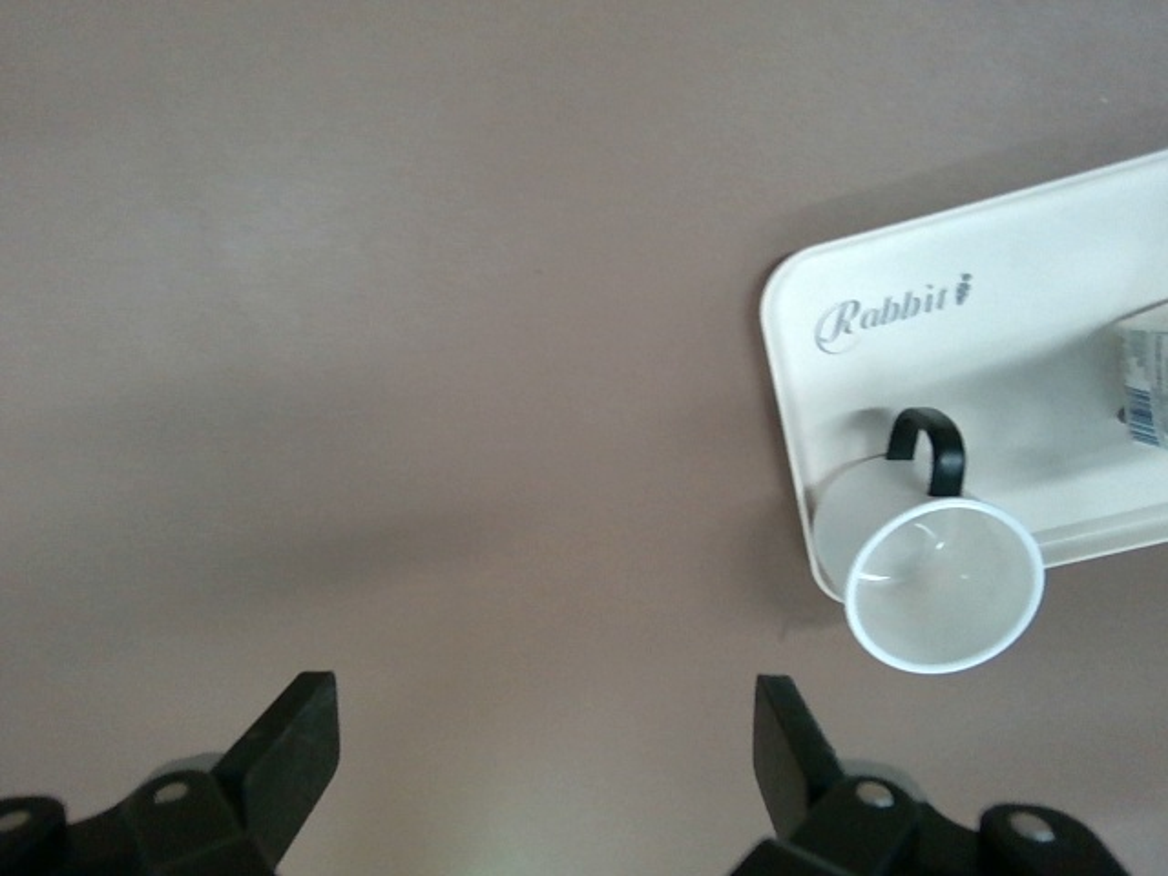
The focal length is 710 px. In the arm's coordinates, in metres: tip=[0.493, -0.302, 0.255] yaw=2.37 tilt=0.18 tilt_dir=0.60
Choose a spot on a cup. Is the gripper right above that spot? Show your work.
Cup: pixel (935, 573)
Going straight down, the gripper lands at: (587, 432)
Offset right in the picture: about 0.208 m
Offset up in the picture: about -0.089 m
Picture right, in the arm's axes = (cos(yaw), sin(yaw)) = (cos(2.37), sin(2.37)) = (-0.717, 0.697)
Picture up, in the arm's axes = (-sin(yaw), cos(yaw)) = (-0.697, -0.717)
Move = offset right * picture right + offset up * picture up = 0.208 * (-0.717, 0.697) + (-0.089) * (-0.697, -0.717) = (-0.087, 0.209) m
Target = tip + move = (0.493, -0.302) + (-0.087, 0.209) = (0.406, -0.093) m
Distance to move = sqrt((-0.087)^2 + 0.209^2) = 0.226 m
Lined up (within 0.02 m)? 0.226 >= 0.02, so no
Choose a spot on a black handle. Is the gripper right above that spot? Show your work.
Black handle: pixel (938, 427)
Going straight down, the gripper lands at: (587, 432)
Offset right in the picture: about 0.175 m
Offset up in the picture: about 0.015 m
Picture right, in the arm's axes = (cos(yaw), sin(yaw)) = (cos(2.37), sin(2.37)) = (-0.717, 0.697)
Picture up, in the arm's axes = (-sin(yaw), cos(yaw)) = (-0.697, -0.717)
Move = offset right * picture right + offset up * picture up = 0.175 * (-0.717, 0.697) + 0.015 * (-0.697, -0.717) = (-0.136, 0.111) m
Target = tip + move = (0.493, -0.302) + (-0.136, 0.111) = (0.357, -0.191) m
Distance to move = sqrt((-0.136)^2 + 0.111^2) = 0.176 m
Lined up (within 0.02 m)? 0.176 >= 0.02, so no
